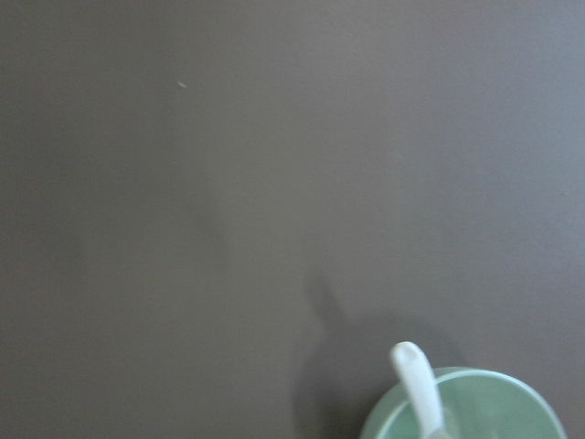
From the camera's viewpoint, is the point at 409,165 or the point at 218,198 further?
the point at 409,165

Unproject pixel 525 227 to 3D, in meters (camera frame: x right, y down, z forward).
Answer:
(0.174, 0.004, 0.318)

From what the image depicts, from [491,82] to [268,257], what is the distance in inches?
8.29

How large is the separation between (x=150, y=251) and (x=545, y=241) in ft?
0.937

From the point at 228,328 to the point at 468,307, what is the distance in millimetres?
171

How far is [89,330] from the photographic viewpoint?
25.8cm

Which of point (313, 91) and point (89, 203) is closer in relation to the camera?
point (89, 203)

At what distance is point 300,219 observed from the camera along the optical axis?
28.5 centimetres

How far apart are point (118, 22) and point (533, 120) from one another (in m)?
0.301

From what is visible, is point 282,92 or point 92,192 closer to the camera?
point 92,192

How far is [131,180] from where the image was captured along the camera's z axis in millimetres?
264

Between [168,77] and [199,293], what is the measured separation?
0.454ft

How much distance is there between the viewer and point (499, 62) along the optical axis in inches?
12.55

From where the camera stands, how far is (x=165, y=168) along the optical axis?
0.269 meters

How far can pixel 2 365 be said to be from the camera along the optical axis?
0.815 feet

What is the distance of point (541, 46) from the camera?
327mm

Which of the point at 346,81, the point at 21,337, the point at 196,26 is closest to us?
the point at 21,337

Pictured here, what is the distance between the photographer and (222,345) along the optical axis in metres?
0.273

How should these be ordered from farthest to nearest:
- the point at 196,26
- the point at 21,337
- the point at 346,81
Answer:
the point at 346,81 > the point at 196,26 > the point at 21,337

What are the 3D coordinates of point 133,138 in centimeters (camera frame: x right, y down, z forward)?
(-9.9, -5.2, 26.5)

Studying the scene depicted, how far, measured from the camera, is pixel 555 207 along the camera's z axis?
32.4 cm

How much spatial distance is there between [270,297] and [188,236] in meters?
0.066

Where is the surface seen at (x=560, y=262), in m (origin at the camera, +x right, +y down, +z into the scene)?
(0.204, 0.031, 0.324)
